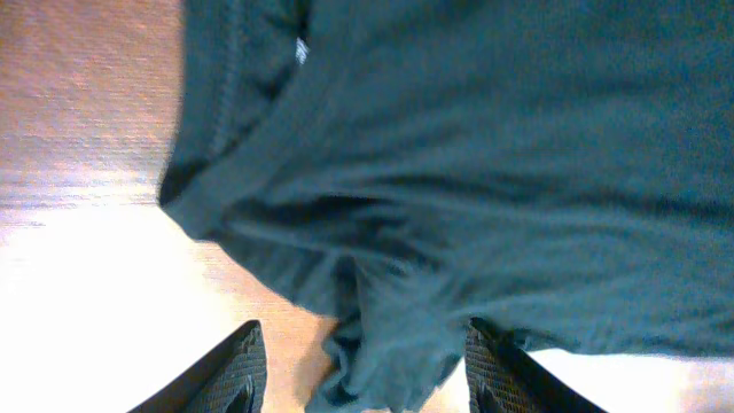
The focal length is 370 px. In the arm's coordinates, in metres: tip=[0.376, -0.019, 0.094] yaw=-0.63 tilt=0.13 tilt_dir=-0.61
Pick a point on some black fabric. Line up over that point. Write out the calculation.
Black fabric: at (444, 177)
Where the gripper would land: (340, 183)
Offset right in the image ≈ 0.054 m
Offset up in the image ≈ 0.000 m
Image right, in the arm's axes = (cos(yaw), sin(yaw)) = (cos(-0.63), sin(-0.63)) = (0.808, -0.589)
Image up, in the arm's axes = (-sin(yaw), cos(yaw)) = (0.589, 0.808)
Move = offset right × image right + offset up × image up = 0.054 × (0.808, -0.589) + 0.000 × (0.589, 0.808) = (0.044, -0.032) m
Goal = tip + move = (0.376, -0.019) + (0.044, -0.032) = (0.420, -0.051) m
Distance to move = √(0.044² + (-0.032)²) = 0.054 m
Already lined up (within 0.02 m)? 0.054 ≥ 0.02, so no
